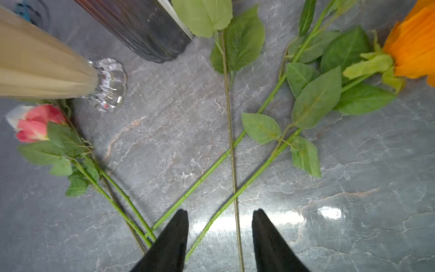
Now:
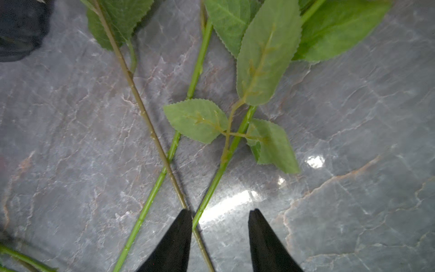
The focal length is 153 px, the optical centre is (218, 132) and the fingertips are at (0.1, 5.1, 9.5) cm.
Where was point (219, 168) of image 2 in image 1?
[266, 162]
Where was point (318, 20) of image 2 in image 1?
[352, 92]
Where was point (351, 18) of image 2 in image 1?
[372, 96]
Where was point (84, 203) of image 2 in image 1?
[164, 158]
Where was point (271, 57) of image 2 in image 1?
[319, 104]
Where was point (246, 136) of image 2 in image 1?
[291, 145]
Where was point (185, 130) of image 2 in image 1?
[250, 131]
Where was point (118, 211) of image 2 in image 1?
[185, 171]
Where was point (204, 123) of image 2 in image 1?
[263, 131]
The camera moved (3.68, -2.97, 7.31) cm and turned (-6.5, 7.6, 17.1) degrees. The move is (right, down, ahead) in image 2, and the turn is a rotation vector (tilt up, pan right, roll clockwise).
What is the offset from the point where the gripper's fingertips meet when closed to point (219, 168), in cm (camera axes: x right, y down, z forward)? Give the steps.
In image 1: (266, 162)
Lens distortion: small
Corrected for the turn = (266, 162) rotated by (6.5, -7.6, -17.1) degrees = (248, 132)
Parallax in y = 132 − 168 = -36 px
Pixels from centre = 132 − 132 = 0 px
Depth = (focal length × move down − pixels from centre × move ahead) / parallax = (153 × (-2.97) − 0 × 7.31) / (-36) = (-454.41 − 0) / (-36) = -454.41 / (-36) = 12.6 cm
Right of the camera ≈ 0.1 cm
Down from the camera ≈ 2.8 cm
Offset = (right, down, depth) − fingertips = (0.1, 2.8, 12.6) − (0.1, 5.1, 9.5) = (0.0, -2.3, 3.1) cm
Is that point where the fingertips would close? no
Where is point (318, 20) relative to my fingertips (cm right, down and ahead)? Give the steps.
In image 1: (352, 92)
Lens distortion: small, but non-square pixels can throw off triangulation
Depth by eye ≈ 8.7 cm
Right of the camera ≈ 5.7 cm
Down from the camera ≈ -5.9 cm
Offset = (right, down, depth) − fingertips = (5.7, -5.9, 8.7) − (0.1, 5.1, 9.5) = (5.6, -11.0, -0.8) cm
Is that point where the fingertips would close? no
